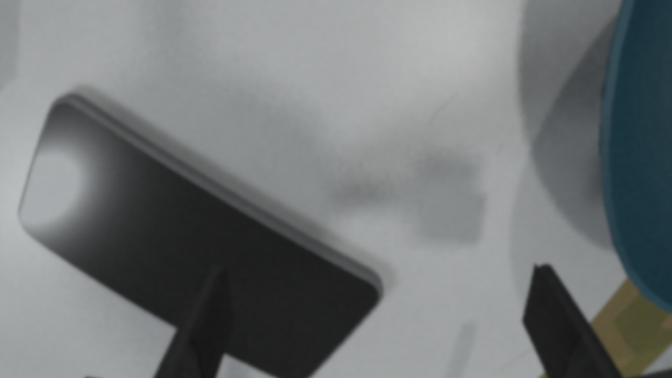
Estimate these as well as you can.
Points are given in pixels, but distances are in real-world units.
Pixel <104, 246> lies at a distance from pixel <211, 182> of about 6.0 cm.
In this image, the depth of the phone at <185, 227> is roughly 18.1 cm.
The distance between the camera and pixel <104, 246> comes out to 18.7 cm.
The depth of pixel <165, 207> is 17.8 cm.
